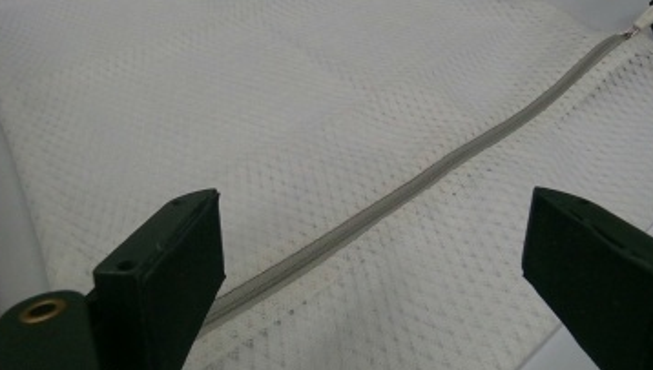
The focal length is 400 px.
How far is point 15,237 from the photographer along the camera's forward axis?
0.190 m

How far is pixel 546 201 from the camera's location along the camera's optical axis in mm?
88

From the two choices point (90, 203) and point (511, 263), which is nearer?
point (511, 263)

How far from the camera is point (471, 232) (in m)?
0.187

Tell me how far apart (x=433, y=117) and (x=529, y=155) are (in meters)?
0.058

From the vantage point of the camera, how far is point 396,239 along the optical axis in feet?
0.606

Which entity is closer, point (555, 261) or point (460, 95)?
point (555, 261)

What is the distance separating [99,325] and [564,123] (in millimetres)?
255

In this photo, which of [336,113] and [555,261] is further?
[336,113]

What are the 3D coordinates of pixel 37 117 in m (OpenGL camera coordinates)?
(-0.181, 0.042, -0.248)

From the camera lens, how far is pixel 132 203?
20.3cm

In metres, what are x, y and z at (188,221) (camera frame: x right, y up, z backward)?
(-0.029, -0.008, -0.084)

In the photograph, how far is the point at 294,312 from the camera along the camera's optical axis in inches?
6.43

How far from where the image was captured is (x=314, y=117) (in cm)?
24.3

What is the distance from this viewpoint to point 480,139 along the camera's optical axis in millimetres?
227

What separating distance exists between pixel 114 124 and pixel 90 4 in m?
0.177

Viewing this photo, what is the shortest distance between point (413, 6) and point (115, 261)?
12.91 inches

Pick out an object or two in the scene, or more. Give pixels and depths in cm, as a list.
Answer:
- zipper [416,183]: 20.7 cm
